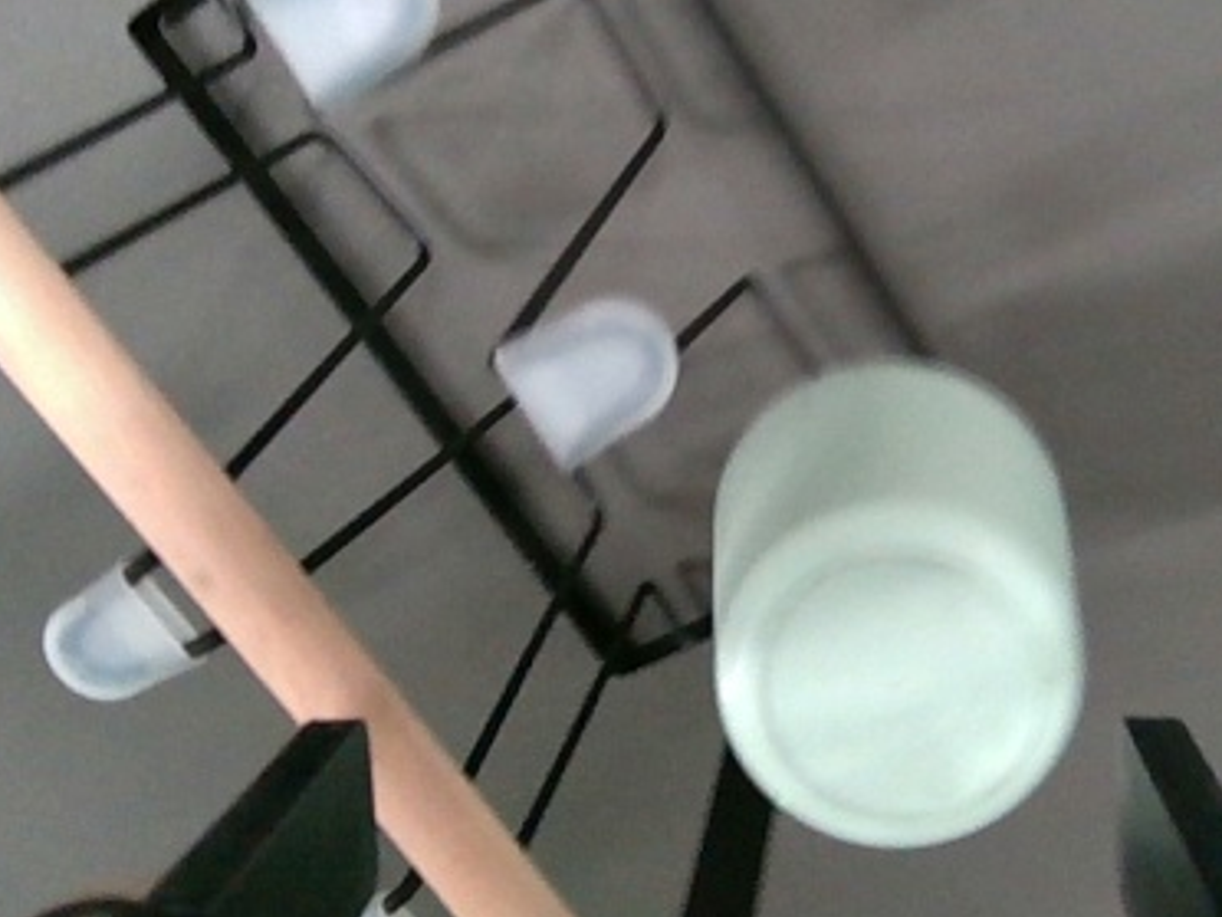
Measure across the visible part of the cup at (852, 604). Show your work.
Actual size ≈ 5.7 cm
Edges: (714, 604), (1079, 604)
Size in pixels = 1079 − 714 = 365 px
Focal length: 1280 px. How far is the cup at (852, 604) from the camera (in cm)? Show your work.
Depth = focal length × actual size / size in pixels = 1280 × 5.7 / 365 = 20.0 cm
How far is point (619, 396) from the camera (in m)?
0.19
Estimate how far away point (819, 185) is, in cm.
33.4
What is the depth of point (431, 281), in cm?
35.3
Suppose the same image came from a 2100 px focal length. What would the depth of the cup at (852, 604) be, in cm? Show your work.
Depth = focal length × actual size / size in pixels = 2100 × 5.7 / 365 = 32.8 cm
